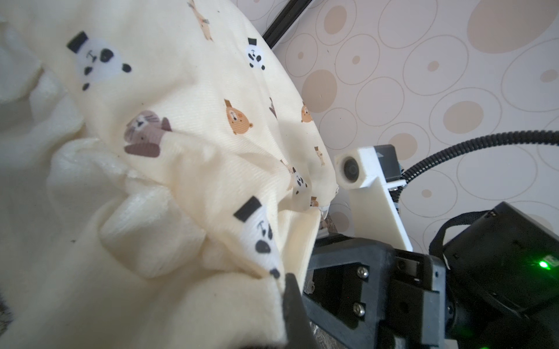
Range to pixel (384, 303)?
12.2 cm

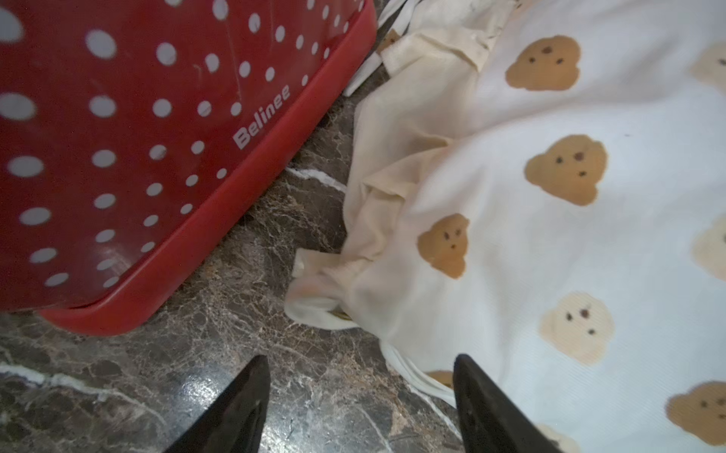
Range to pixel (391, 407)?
17.7 cm

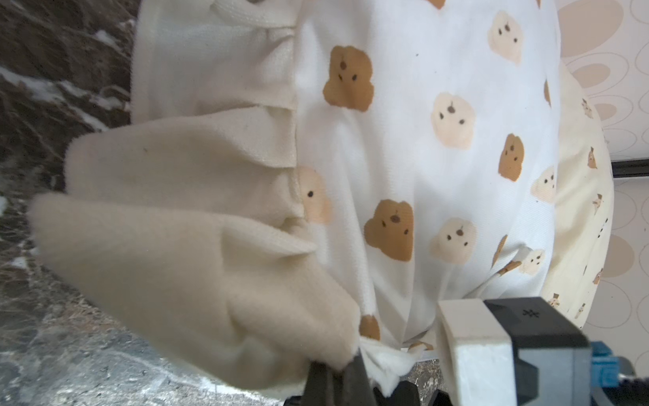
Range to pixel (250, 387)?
9.0 cm

